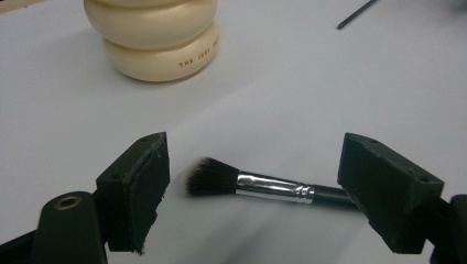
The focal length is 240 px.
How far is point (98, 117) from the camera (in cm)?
19.0
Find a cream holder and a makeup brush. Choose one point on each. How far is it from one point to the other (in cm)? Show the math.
Cream holder: at (161, 35), depth ≈ 17.2 cm
Makeup brush: at (213, 178), depth ≈ 15.3 cm
Difference in the image plane ≈ 10.7 cm
Depth difference = 17.2 - 15.3 = 1.9 cm
Straight-line distance = √(difference in the image plane² + depth difference²) = √(10.7² + 1.9²) = 10.9 cm
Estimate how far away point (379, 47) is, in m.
0.255
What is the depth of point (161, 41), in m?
0.175
